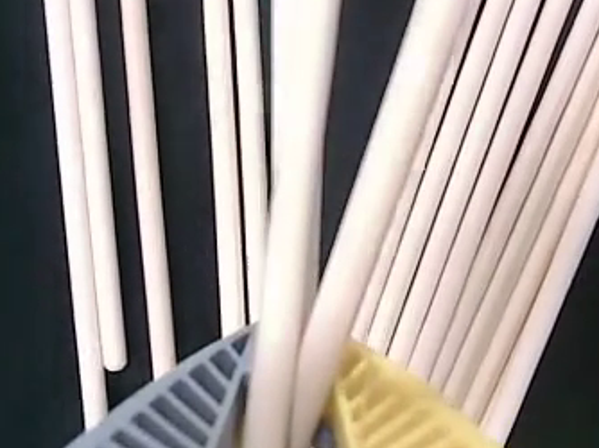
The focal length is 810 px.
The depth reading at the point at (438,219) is 181 millimetres.
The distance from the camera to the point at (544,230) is 180 millimetres.
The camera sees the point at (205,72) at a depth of 184 millimetres.
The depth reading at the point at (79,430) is 201 millimetres.
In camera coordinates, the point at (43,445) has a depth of 201 millimetres.
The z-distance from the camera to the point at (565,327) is 187 millimetres.
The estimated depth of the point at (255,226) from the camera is 186 millimetres.
